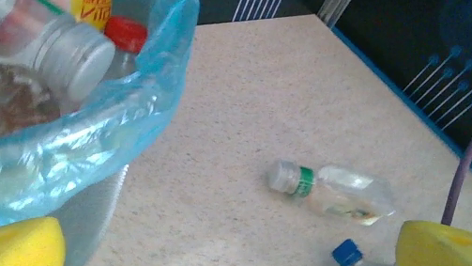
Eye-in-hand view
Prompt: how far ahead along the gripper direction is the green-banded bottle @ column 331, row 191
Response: 11.8 in

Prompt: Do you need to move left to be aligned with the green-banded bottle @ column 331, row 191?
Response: No

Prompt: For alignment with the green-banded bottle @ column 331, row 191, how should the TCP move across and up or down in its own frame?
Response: Right: 5.2 in, down: 9.4 in

